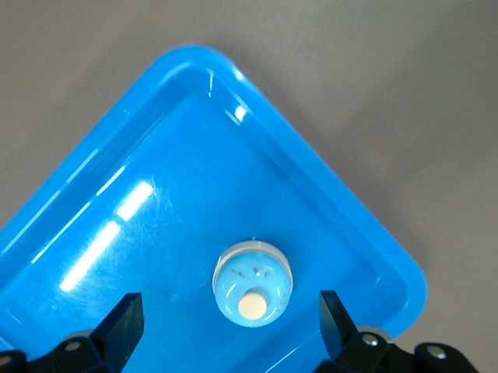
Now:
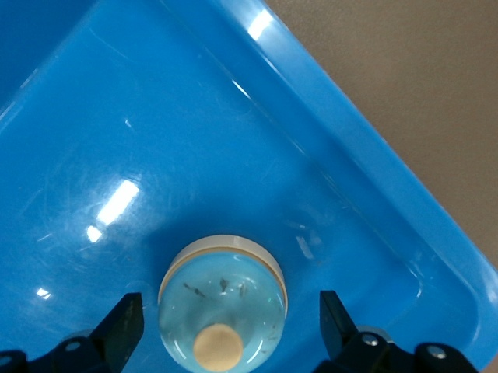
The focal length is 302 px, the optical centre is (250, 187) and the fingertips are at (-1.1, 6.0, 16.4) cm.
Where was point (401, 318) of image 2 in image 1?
[366, 295]
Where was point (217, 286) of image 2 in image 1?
[251, 271]
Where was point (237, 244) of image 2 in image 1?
[260, 246]
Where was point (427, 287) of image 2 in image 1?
[381, 275]
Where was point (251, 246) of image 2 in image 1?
[269, 247]
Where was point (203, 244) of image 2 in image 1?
[241, 246]
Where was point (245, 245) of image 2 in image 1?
[265, 246]
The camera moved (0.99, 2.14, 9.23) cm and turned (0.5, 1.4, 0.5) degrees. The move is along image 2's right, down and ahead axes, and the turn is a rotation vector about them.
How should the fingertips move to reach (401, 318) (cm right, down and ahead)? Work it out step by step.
Match in image 1: (366, 295)
Lens distortion: small
Corrected for the turn = (366, 295) rotated by (-0.5, -1.4, -0.5) degrees = (359, 296)
Disparity in x = 359 - 401 = -42 px
Pixels from centre = 359 - 250 = 109 px
Depth = (focal length * move right - pixels from centre * move ahead) / disparity = (302 * 0.99 - 109 * 9.23) / (-42) = (298.98 - 1006.07) / (-42) = -707.09 / (-42) = 16.8 cm
Right of the camera: about 8.5 cm
Down from the camera: about 7.4 cm
Offset = (right, down, depth) - fingertips = (8.5, 7.4, 16.8) - (-1.1, 6.0, 16.4) = (9.6, 1.4, 0.4) cm
Between the fingers? no
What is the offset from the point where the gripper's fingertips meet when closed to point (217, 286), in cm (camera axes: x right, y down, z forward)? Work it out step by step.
Match in image 1: (251, 271)
Lens distortion: small
Corrected for the turn = (251, 271) rotated by (-0.5, -1.4, -0.5) degrees = (244, 274)
Disparity in x = 244 - 217 = 27 px
Pixels from centre = 244 - 250 = -6 px
Depth = (focal length * move right - pixels from centre * move ahead) / disparity = (302 * 0.99 - (-6) * 9.23) / 27 = (298.98 - (-55.38)) / 27 = 354.36 / 27 = 13.1 cm
Right of the camera = (x - centre x) * depth / focal length = (217 - 250) * 13.1 / 302 = -1.4 cm
Down from the camera = (y - centre y) * depth / focal length = (286 - 187) * 13.1 / 302 = 4.3 cm
Offset = (right, down, depth) - fingertips = (-1.4, 4.3, 13.1) - (-1.1, 6.0, 16.4) = (-0.3, -1.7, -3.3) cm
Between the fingers? no
